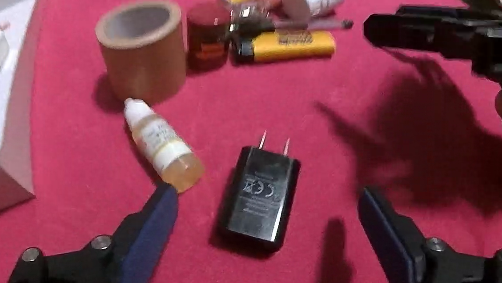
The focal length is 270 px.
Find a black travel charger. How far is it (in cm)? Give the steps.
Position in the image: (259, 194)
Endpoints: (231, 182), (292, 197)
Apparent size = √((292 − 231)² + (197 − 182)²) = 63 px
True size ≈ 2.8 cm
Depth = focal length × true size / apparent size = 270 × 2.8 / 63 = 12.0 cm
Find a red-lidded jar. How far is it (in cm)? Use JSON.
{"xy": [207, 20], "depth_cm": 15.8}
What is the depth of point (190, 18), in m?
0.157
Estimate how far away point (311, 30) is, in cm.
23.7
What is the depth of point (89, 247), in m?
0.064
